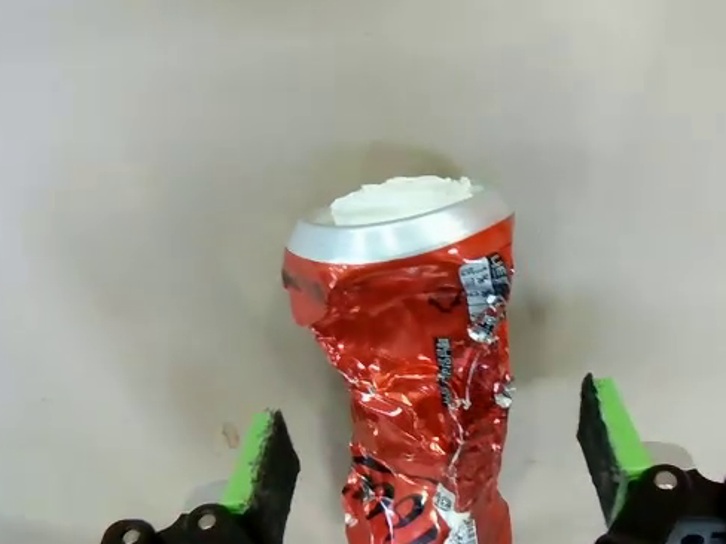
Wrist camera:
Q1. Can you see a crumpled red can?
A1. yep

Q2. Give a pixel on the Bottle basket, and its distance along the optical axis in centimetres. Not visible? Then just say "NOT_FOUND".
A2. NOT_FOUND

